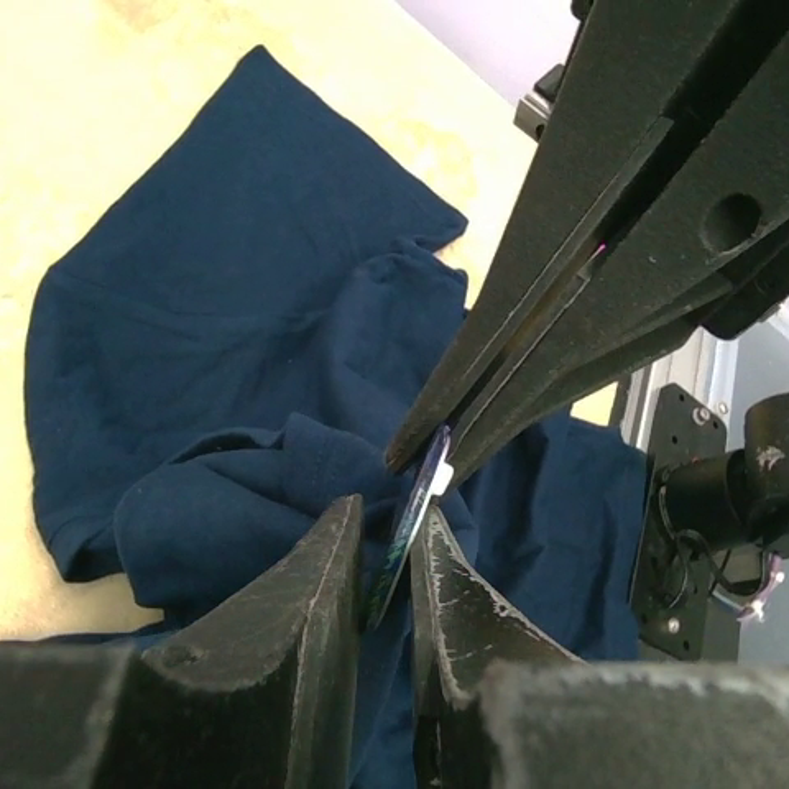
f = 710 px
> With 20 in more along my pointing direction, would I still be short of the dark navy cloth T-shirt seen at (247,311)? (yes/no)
no
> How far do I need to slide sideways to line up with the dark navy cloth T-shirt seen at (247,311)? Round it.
9 cm to the left
